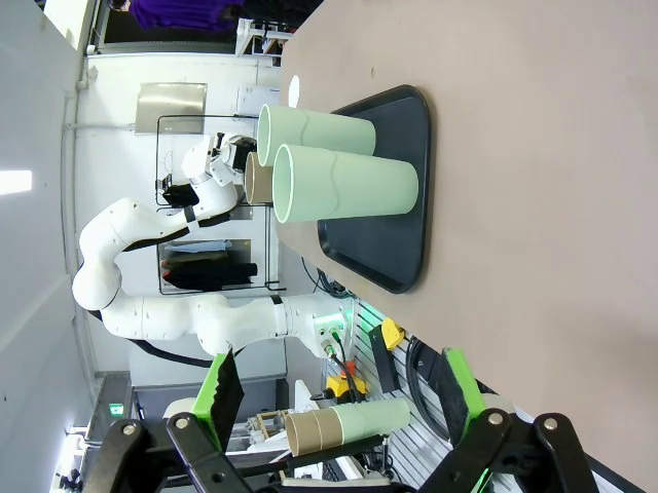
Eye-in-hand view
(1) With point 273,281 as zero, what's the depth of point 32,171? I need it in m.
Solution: -1.83 m
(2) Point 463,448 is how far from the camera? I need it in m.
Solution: 0.08 m
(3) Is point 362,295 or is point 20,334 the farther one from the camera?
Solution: Point 20,334
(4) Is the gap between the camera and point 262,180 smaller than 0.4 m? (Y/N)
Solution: N
